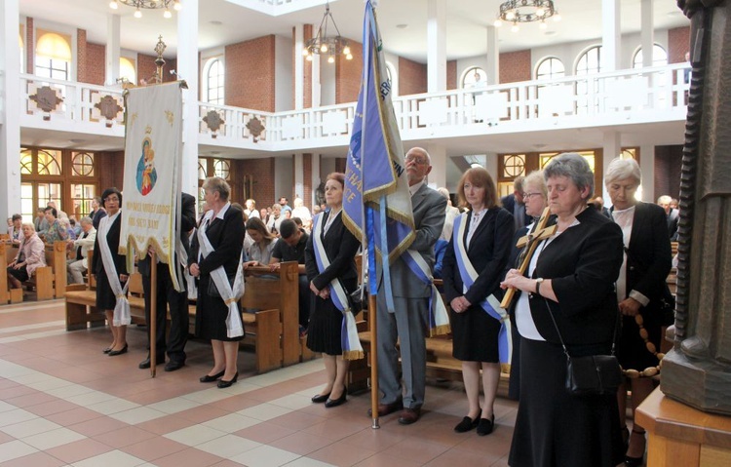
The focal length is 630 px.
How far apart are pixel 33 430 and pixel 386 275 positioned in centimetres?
257

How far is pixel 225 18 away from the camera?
746 inches

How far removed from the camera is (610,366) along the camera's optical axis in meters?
2.48

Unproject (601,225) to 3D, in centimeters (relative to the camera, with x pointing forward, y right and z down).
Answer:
(258, 96, -3)

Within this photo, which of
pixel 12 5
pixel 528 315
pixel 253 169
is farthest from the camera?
pixel 253 169

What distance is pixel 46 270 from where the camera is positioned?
1052 cm

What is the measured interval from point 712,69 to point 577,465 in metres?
1.72

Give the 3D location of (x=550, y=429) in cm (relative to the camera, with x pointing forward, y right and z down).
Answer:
(262, 76, 81)

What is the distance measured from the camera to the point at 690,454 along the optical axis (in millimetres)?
1406

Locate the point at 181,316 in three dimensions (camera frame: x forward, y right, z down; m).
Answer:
(5.95, -1.72, 0.78)

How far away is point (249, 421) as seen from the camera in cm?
439

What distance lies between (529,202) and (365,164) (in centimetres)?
118

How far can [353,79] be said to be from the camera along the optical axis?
21688 millimetres

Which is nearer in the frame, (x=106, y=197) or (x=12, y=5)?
(x=106, y=197)

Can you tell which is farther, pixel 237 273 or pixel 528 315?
pixel 237 273

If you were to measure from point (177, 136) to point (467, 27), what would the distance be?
1635cm

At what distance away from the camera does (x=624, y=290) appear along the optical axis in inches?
134

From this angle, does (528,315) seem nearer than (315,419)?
Yes

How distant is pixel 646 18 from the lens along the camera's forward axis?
54.4ft

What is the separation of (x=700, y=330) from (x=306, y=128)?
697 inches

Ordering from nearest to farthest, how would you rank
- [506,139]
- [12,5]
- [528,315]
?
[528,315] → [12,5] → [506,139]

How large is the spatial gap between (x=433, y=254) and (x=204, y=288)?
2.11 m

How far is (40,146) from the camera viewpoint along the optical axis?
18.5 metres
